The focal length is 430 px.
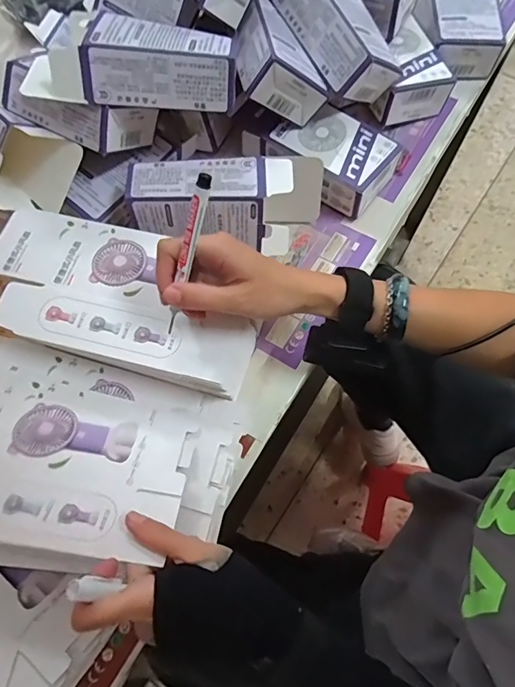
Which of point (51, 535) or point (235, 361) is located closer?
point (51, 535)

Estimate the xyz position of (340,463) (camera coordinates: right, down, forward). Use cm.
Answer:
(20.7, 29.8, 107.5)

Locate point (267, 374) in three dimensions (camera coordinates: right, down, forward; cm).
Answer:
(1.0, 3.1, 43.6)

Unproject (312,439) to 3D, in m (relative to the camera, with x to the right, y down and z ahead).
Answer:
(0.143, 0.248, 1.120)

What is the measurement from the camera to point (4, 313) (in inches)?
15.36

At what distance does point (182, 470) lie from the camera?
366 mm

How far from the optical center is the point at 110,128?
1.375 feet

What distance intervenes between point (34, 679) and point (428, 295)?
425 millimetres

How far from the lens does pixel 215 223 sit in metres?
0.436

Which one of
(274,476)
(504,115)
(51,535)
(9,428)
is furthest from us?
(504,115)

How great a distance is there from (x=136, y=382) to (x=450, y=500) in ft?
1.235

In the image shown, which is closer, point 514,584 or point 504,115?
point 514,584

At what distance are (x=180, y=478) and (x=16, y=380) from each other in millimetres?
188

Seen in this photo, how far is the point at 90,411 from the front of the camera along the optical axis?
392 mm

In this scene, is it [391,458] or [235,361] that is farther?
[391,458]

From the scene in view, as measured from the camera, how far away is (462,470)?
21.70 inches

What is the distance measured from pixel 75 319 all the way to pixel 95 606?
0.743ft

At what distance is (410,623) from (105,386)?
0.387 meters

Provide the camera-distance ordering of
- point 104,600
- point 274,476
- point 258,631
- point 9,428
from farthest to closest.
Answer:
point 274,476 → point 258,631 → point 9,428 → point 104,600

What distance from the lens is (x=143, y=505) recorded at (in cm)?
33.9

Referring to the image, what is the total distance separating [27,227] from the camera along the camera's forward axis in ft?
1.415

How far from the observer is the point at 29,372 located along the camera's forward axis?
41.6 centimetres

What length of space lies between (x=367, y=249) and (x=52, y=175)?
1.179 ft
